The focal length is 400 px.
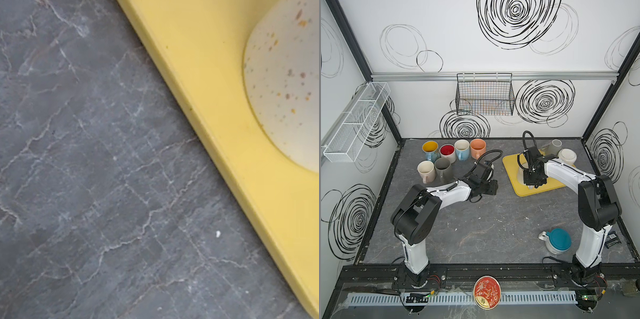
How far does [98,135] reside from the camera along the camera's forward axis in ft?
0.572

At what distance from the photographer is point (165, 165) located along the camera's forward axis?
184 mm

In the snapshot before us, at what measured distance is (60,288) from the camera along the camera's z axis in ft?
0.484

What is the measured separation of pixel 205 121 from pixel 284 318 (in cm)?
9.3

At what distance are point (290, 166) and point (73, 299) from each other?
0.413ft

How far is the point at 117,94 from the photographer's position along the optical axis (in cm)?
18.4

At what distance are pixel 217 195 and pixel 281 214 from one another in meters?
0.034

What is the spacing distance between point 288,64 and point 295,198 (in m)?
0.060

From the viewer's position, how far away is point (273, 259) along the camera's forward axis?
19.4 centimetres

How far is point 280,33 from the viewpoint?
19.5 centimetres

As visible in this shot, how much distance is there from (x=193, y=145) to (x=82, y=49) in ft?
0.214

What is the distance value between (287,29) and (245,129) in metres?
0.043

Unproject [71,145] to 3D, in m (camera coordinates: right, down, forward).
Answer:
(-0.038, -0.005, 0.168)

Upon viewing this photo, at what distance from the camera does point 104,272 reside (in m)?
0.157

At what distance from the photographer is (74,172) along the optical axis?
6.48 inches

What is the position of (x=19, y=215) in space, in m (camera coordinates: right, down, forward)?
(-0.056, 0.021, 0.149)

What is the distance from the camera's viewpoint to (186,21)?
8.25 inches

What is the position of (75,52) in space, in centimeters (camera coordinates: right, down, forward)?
(-3.9, -4.4, 18.1)
